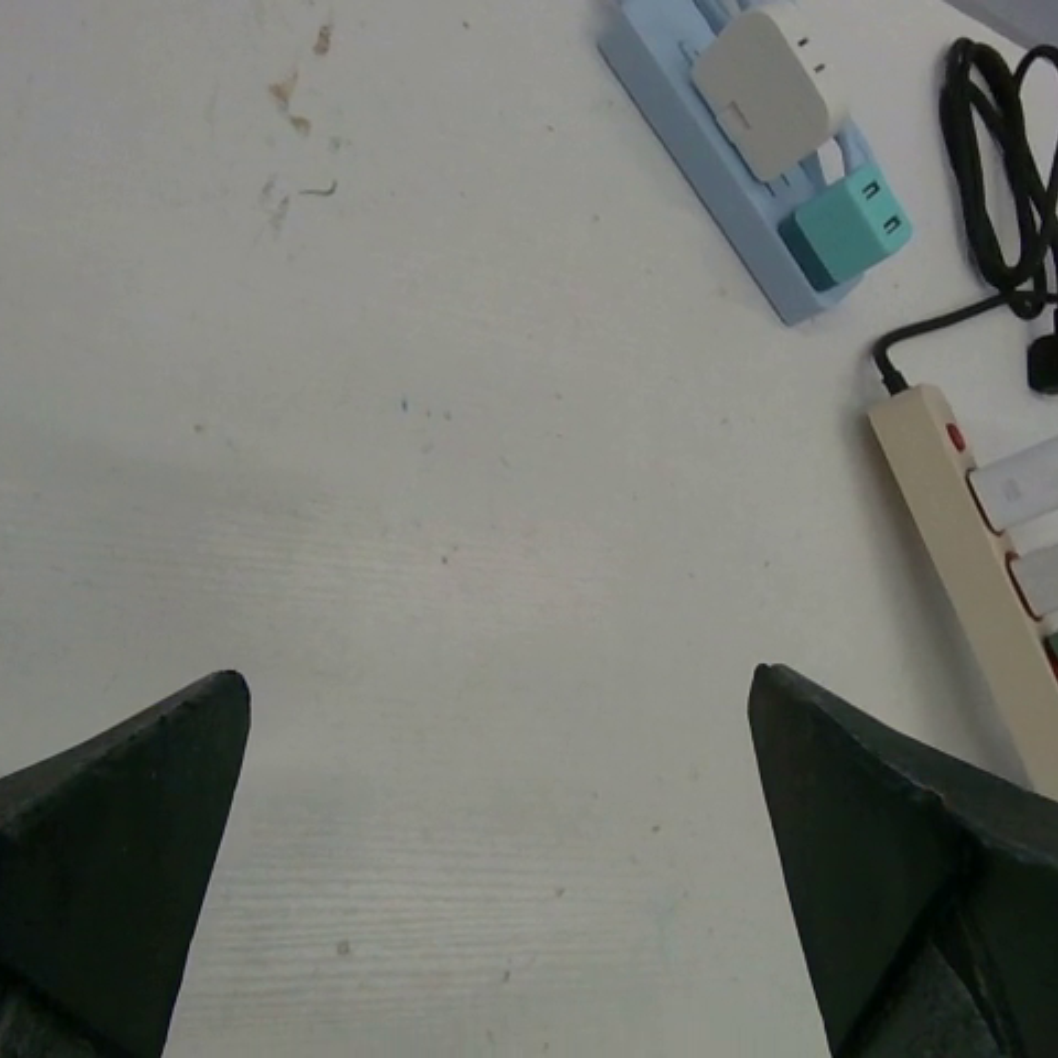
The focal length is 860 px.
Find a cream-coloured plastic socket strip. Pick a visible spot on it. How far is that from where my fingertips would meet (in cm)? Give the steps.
Where the fingertips would meet: at (500, 678), depth ≈ 14.8 cm
Cream-coloured plastic socket strip: at (922, 441), depth ≈ 42.0 cm
Ahead = object depth - fingertip depth = 42.0 - 14.8 = 27.2 cm
Right of the fingertips ≈ 19.2 cm
Down from the fingertips ≈ -7.1 cm
Distance = √(ahead² + right² + down²) = √(27.2² + 19.2² + (-7.1)²) = 34.0 cm
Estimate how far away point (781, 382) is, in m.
0.433
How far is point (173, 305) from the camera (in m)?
0.304
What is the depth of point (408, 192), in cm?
35.4
